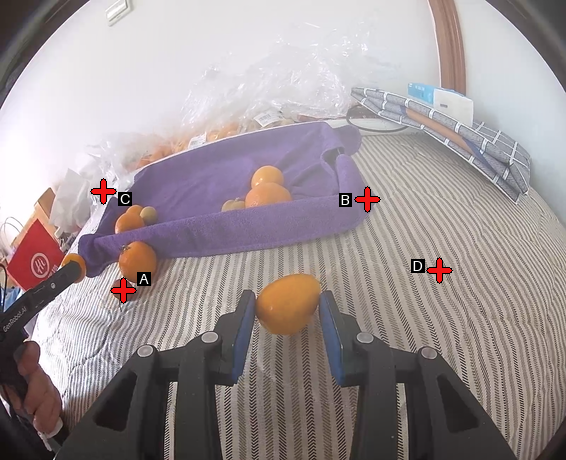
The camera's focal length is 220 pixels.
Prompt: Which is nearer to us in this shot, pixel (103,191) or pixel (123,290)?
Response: pixel (123,290)

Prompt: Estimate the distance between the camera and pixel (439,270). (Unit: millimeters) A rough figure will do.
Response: 134 mm

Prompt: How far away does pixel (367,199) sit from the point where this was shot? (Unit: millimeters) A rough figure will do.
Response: 187 mm

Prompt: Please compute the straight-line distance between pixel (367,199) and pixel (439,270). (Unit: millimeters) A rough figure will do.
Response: 90 mm

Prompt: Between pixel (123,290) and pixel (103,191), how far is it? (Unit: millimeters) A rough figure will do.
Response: 307 mm

